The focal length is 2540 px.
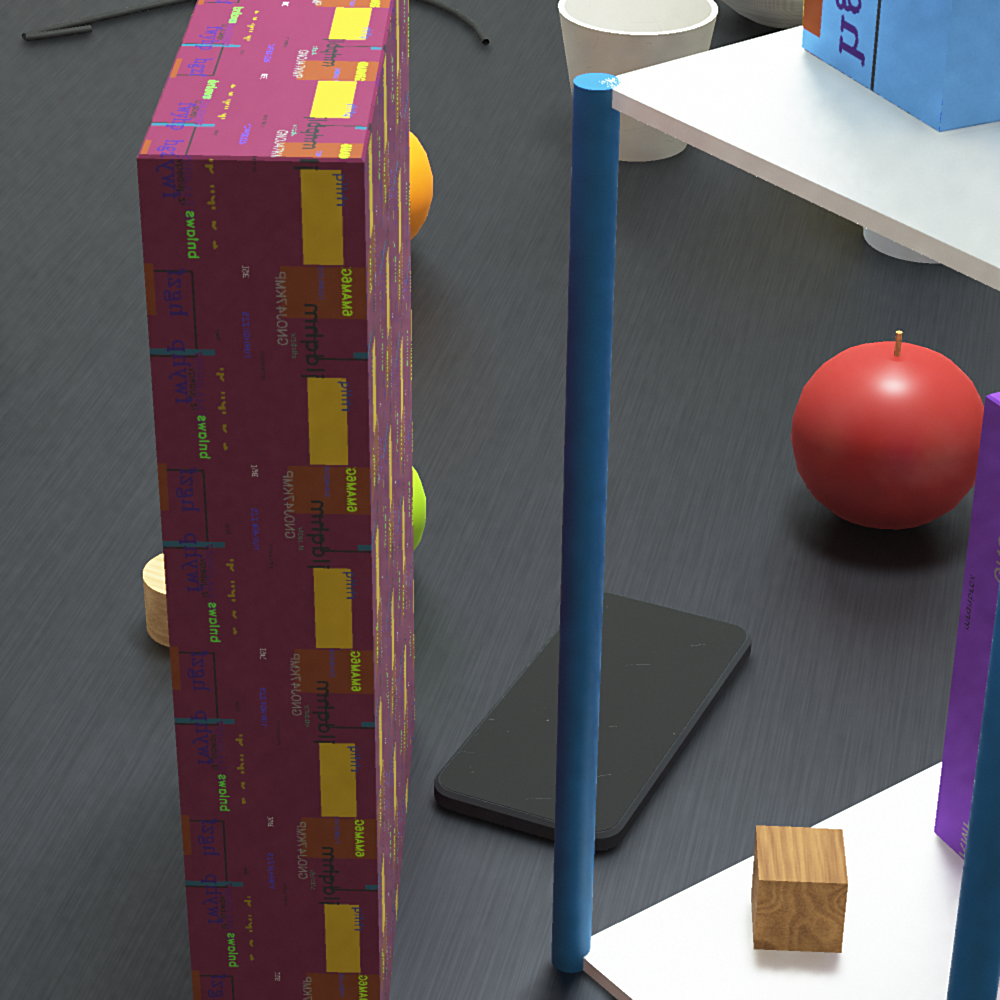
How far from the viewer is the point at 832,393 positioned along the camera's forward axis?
3.297 ft

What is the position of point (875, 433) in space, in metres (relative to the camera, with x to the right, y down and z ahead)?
(0.147, -0.026, 0.991)

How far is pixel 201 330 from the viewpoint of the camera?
63.2 cm

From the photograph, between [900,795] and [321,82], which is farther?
[900,795]

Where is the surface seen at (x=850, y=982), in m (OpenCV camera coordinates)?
(0.109, 0.150, 0.787)

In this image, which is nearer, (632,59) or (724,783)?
(724,783)

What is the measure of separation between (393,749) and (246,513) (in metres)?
0.148

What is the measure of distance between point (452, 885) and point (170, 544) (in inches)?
8.59

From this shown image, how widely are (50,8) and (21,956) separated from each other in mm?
899

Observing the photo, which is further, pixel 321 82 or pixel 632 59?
pixel 632 59

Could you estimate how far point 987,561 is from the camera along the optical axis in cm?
78.8

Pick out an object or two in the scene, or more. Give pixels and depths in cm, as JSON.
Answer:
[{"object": "cube", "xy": [799, 889], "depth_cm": 78.7}]

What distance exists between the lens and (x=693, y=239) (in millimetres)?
1281

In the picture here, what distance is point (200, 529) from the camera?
66.1 cm

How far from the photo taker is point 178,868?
0.841 meters

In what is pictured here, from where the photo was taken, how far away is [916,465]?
3.254 ft

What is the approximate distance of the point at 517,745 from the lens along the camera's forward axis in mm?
889

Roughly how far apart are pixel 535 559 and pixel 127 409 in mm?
217
